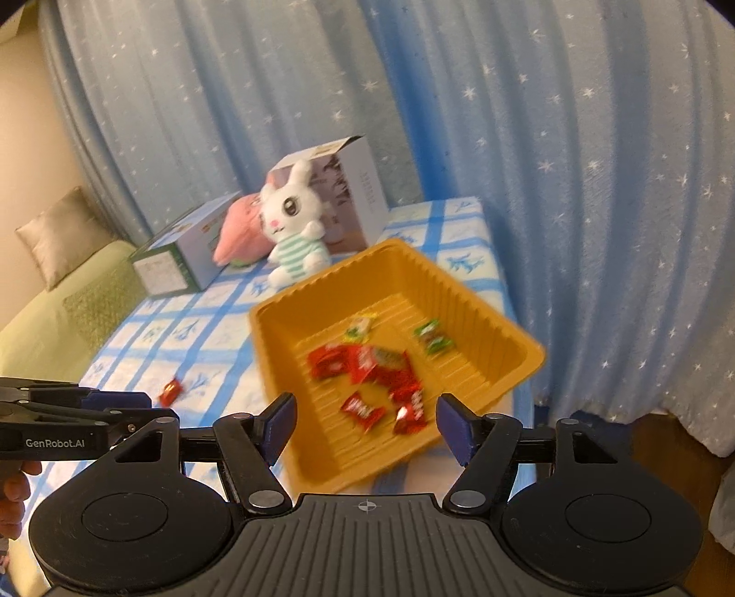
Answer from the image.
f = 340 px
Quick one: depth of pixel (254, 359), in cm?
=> 45 cm
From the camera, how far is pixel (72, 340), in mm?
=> 1081 mm
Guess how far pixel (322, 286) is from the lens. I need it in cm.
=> 43 cm
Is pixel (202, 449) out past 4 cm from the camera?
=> yes
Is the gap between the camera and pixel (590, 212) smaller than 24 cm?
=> no
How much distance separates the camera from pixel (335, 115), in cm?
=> 61 cm
